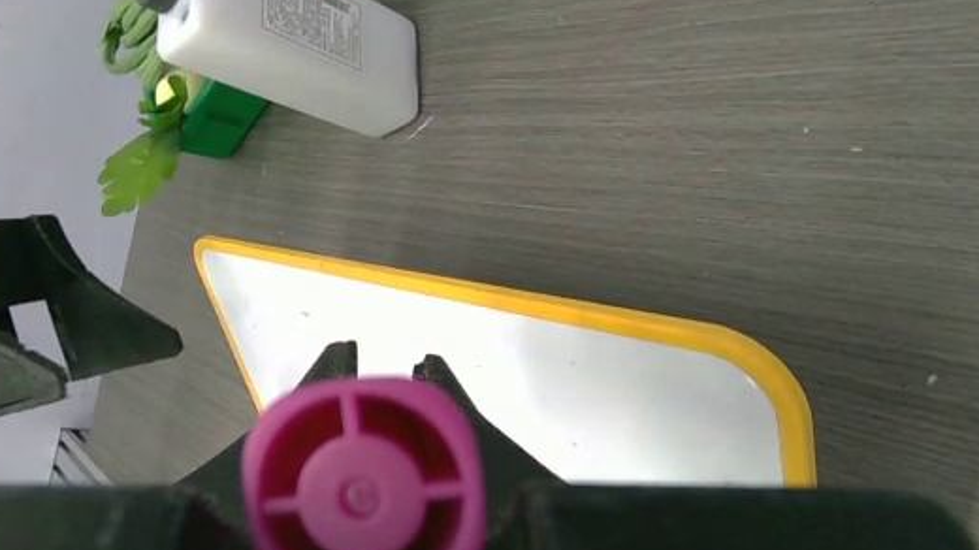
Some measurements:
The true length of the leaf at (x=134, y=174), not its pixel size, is 7.3 centimetres.
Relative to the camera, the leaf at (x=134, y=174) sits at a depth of 58.4 centimetres.
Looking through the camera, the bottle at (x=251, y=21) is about 39.1 centimetres away.
